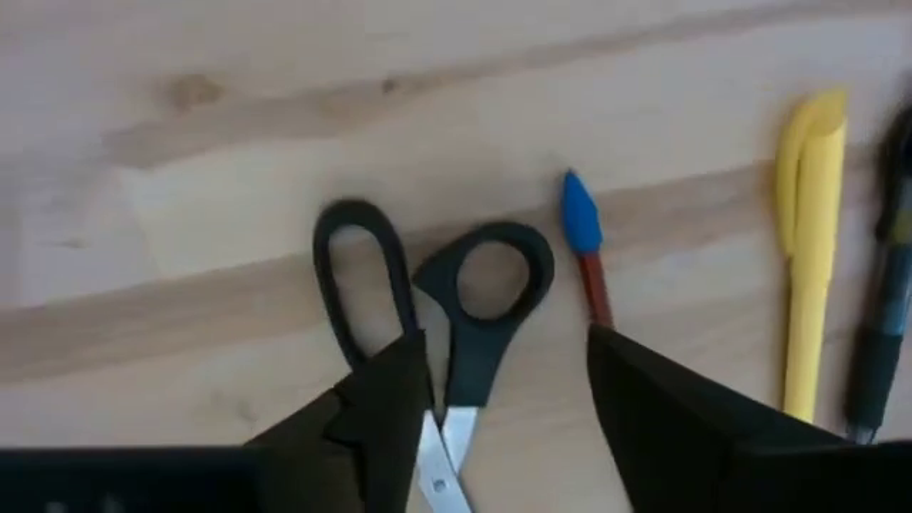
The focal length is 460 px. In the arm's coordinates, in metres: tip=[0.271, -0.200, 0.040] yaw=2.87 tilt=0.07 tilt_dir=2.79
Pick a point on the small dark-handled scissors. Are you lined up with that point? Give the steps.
Small dark-handled scissors: at (479, 335)
Where the gripper would land: (476, 257)
Error right in the picture ≈ 0.001 m
Error up in the picture ≈ -0.026 m
Picture right, in the arm's axes = (cos(yaw), sin(yaw)) = (cos(2.87), sin(2.87)) = (-0.963, 0.268)
Picture up, in the arm's axes = (-sin(yaw), cos(yaw)) = (-0.268, -0.963)
Move = error right × picture right + error up × picture up = 0.001 × (-0.963, 0.268) + (-0.026) × (-0.268, -0.963) = (0.006, 0.025) m
Target = tip + move = (0.271, -0.200) + (0.006, 0.025) = (0.277, -0.175) m
Length of the move = √(0.006² + 0.025²) = 0.026 m
Lined up (within 0.02 m)? 0.026 ≥ 0.02, so no
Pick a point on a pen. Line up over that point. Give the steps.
Pen: at (812, 150)
Where the gripper would land: (476, 257)
Error right in the picture ≈ 0.118 m
Error up in the picture ≈ 0.037 m
Picture right, in the arm's axes = (cos(yaw), sin(yaw)) = (cos(2.87), sin(2.87)) = (-0.963, 0.268)
Picture up, in the arm's axes = (-sin(yaw), cos(yaw)) = (-0.268, -0.963)
Move = error right × picture right + error up × picture up = 0.118 × (-0.963, 0.268) + 0.037 × (-0.268, -0.963) = (-0.124, -0.004) m
Target = tip + move = (0.271, -0.200) + (-0.124, -0.004) = (0.147, -0.204) m
Length of the move = √((-0.124)² + (-0.004)²) = 0.124 m
Already lined up (within 0.02 m)? 0.124 ≥ 0.02, so no
